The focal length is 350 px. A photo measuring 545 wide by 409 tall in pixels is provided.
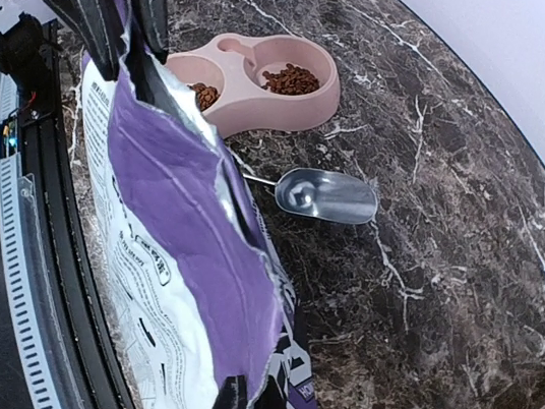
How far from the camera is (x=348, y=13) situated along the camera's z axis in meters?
0.604

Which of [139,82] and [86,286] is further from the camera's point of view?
[86,286]

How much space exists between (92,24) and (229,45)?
0.412m

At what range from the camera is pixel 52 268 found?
362 mm

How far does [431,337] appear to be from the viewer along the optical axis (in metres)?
0.361

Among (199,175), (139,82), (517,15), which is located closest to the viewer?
(199,175)

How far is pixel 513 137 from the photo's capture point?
50.2cm

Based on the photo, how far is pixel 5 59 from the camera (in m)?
0.373

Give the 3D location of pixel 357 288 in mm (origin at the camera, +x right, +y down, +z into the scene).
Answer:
(98, 95, 383)

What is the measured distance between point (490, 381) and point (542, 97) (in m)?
0.463

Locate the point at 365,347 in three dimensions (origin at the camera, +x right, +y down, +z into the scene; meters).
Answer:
(0.105, 0.156, 0.354)

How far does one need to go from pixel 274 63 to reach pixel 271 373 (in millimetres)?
502

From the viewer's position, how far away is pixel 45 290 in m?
0.350

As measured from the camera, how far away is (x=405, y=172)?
17.82 inches

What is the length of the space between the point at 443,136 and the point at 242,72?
12.35 inches

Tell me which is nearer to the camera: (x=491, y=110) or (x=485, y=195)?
(x=485, y=195)

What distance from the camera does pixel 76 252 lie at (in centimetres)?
37.8

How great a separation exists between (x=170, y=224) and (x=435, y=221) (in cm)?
40.4

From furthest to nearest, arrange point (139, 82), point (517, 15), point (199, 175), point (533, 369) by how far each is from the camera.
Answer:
point (517, 15), point (533, 369), point (139, 82), point (199, 175)

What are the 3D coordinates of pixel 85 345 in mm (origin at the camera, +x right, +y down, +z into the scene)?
(-209, 159, 331)

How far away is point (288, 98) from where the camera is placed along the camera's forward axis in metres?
0.430

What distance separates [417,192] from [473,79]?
0.305 m

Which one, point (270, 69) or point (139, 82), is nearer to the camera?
point (139, 82)
